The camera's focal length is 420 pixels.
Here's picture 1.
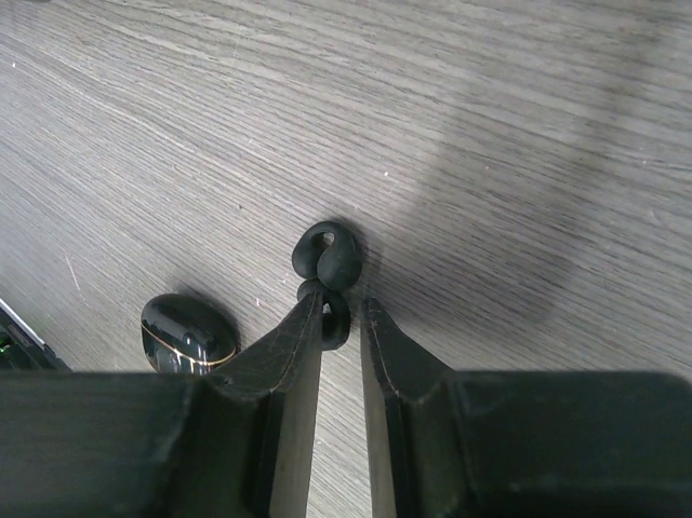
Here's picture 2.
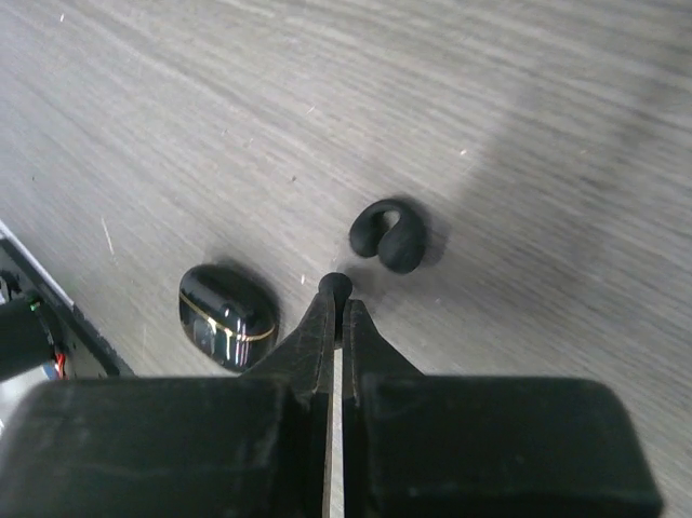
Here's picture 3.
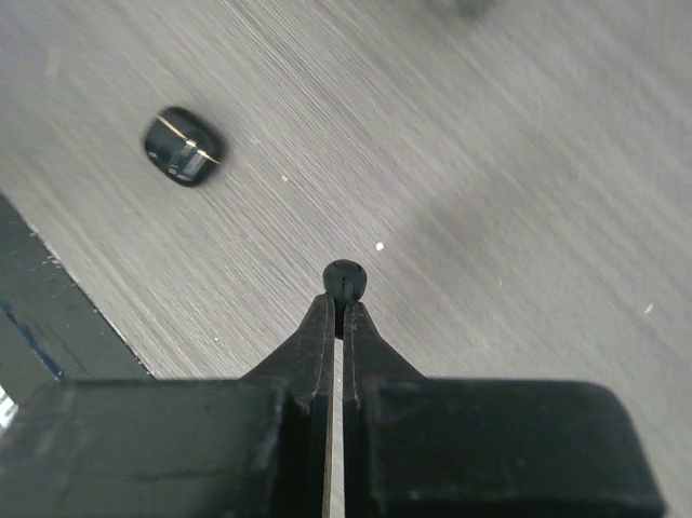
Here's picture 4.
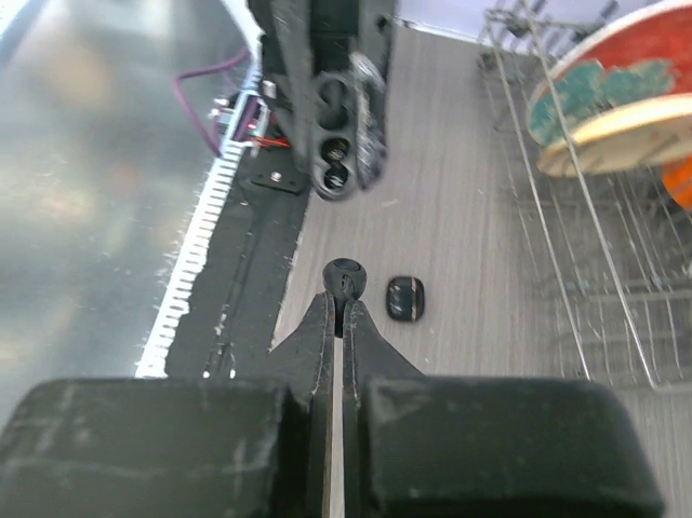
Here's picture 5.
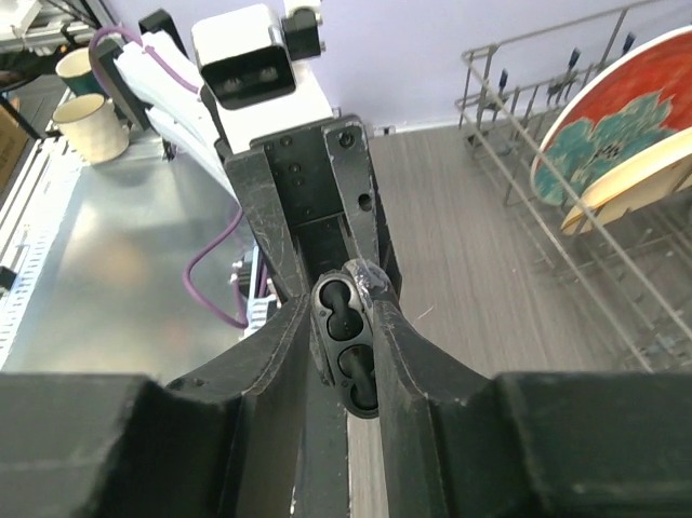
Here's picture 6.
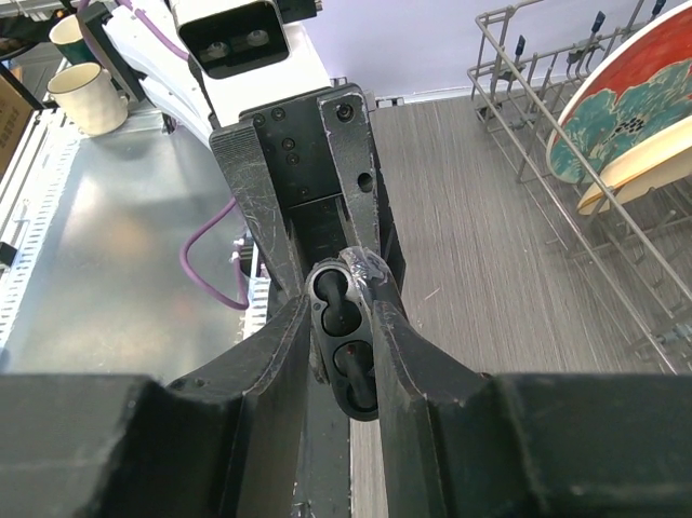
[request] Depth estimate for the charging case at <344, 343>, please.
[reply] 17.3 centimetres
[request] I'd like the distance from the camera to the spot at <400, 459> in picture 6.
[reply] 7.3 centimetres
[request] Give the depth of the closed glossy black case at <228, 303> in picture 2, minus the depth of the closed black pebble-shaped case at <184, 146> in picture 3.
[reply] -9.5 centimetres
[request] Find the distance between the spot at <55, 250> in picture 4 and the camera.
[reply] 47.3 centimetres
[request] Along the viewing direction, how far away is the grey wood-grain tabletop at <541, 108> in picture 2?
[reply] 10.7 centimetres
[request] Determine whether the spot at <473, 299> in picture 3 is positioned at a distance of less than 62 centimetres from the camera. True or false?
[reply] true
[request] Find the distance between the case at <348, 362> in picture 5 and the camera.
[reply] 18.6 centimetres
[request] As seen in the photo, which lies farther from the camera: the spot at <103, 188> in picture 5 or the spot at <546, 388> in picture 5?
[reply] the spot at <103, 188> in picture 5
